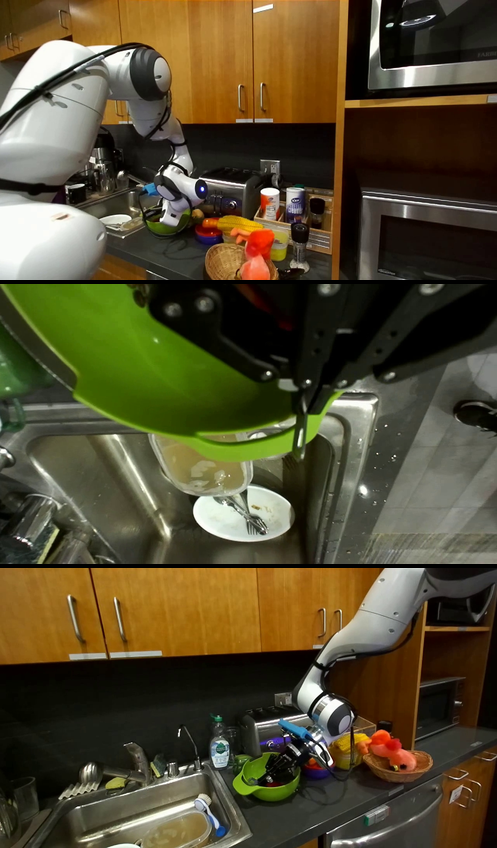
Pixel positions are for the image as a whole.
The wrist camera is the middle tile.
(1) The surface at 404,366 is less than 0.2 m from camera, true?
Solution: Yes
